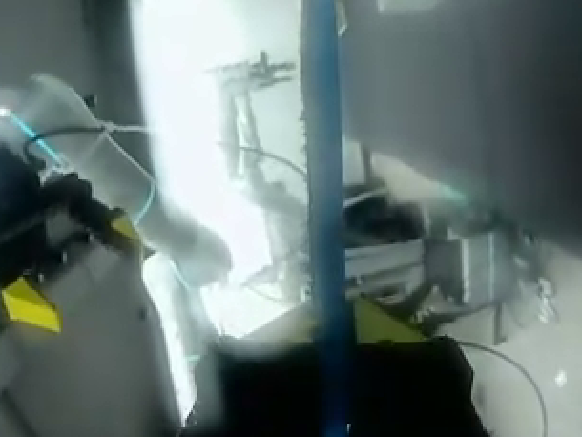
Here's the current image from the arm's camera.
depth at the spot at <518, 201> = 0.531 meters.
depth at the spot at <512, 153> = 0.518 meters.
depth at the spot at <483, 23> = 0.495 meters.
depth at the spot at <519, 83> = 0.450 meters.
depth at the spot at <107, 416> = 3.435 meters.
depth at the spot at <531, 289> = 1.772 meters.
